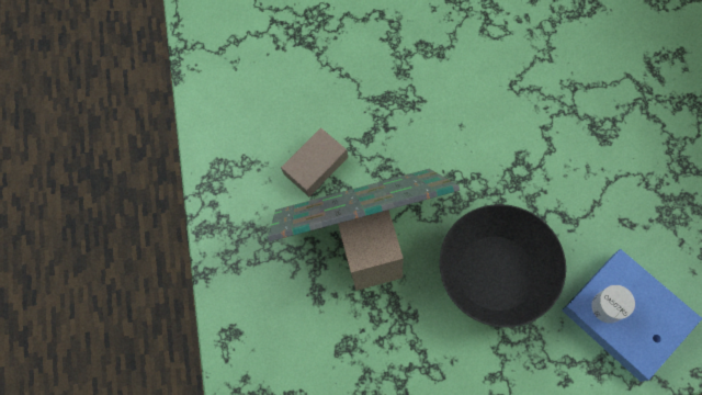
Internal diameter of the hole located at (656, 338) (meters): 0.008
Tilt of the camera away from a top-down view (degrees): 19
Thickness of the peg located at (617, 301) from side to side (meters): 0.031
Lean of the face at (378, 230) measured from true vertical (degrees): 90
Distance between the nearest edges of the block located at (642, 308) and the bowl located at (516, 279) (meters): 0.018
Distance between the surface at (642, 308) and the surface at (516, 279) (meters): 0.120
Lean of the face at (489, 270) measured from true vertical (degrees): 90
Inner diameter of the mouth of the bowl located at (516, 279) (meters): 0.116
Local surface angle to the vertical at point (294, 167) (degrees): 90
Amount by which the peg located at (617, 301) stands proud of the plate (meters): 0.029
